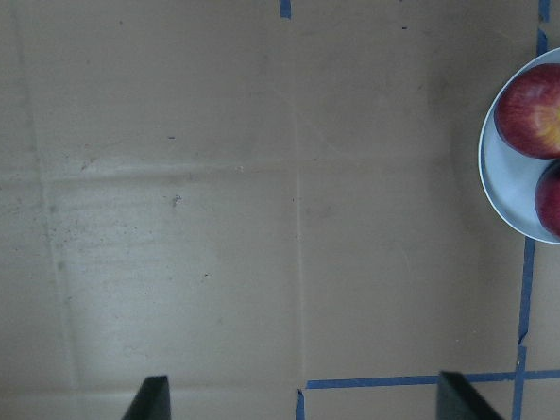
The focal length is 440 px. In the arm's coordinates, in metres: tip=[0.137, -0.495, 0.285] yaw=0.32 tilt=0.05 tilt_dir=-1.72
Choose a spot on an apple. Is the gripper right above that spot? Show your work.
Apple: pixel (532, 110)
Going straight down, the gripper lands at: (287, 245)
Gap right in the picture: about 0.194 m
Gap up in the picture: about 0.121 m
Picture right, in the arm's axes = (cos(yaw), sin(yaw)) = (cos(0.32), sin(0.32)) = (0.949, 0.315)
Picture up, in the arm's axes = (-sin(yaw), cos(yaw)) = (-0.315, 0.949)
Move = gap right * picture right + gap up * picture up = 0.194 * (0.949, 0.315) + 0.121 * (-0.315, 0.949) = (0.146, 0.176) m
Goal = tip + move = (0.137, -0.495) + (0.146, 0.176) = (0.283, -0.319) m
Distance to move = sqrt(0.146^2 + 0.176^2) = 0.229 m
Lined up (within 0.02 m)? 0.229 >= 0.02, so no
